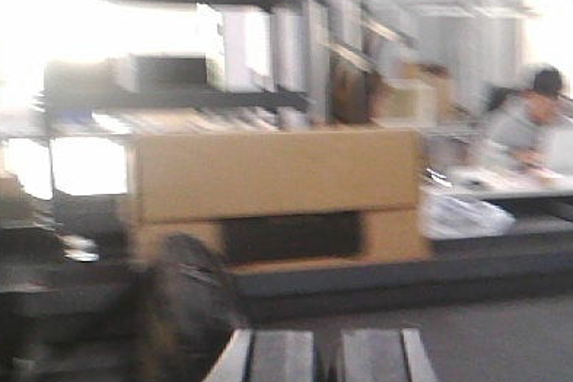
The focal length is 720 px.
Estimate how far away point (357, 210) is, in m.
1.180
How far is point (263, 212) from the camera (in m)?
1.135
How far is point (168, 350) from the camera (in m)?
0.744
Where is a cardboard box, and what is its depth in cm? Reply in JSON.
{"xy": [257, 174], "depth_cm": 112.1}
